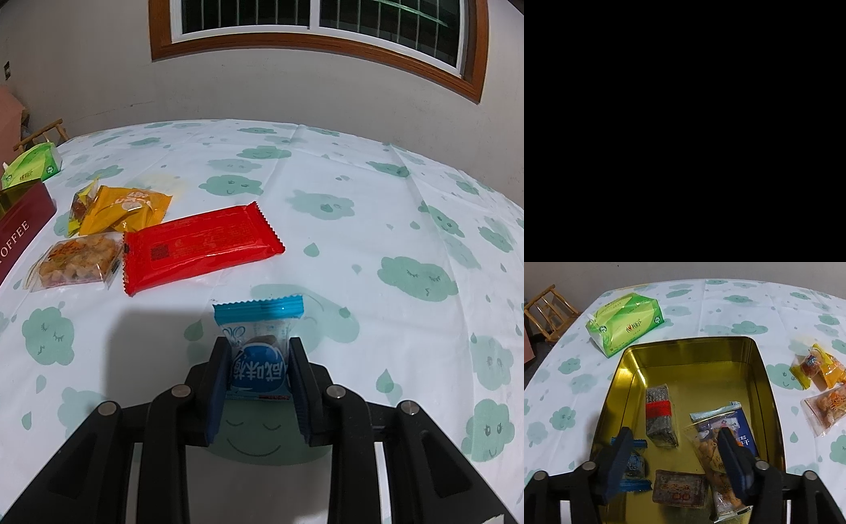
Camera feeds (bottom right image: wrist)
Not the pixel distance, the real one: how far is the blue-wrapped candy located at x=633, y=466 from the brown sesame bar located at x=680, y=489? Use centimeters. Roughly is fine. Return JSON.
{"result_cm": 5}

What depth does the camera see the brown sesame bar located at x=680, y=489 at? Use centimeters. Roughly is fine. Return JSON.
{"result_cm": 15}

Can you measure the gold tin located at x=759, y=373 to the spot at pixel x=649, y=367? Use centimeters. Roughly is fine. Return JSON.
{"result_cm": 16}

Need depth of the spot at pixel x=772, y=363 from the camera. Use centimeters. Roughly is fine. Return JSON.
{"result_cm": 25}

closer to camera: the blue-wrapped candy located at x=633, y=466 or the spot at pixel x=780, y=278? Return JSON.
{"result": "blue-wrapped candy located at x=633, y=466"}

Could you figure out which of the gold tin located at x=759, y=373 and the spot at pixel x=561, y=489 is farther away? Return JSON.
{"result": "gold tin located at x=759, y=373"}

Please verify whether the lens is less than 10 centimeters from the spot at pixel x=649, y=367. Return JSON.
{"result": false}

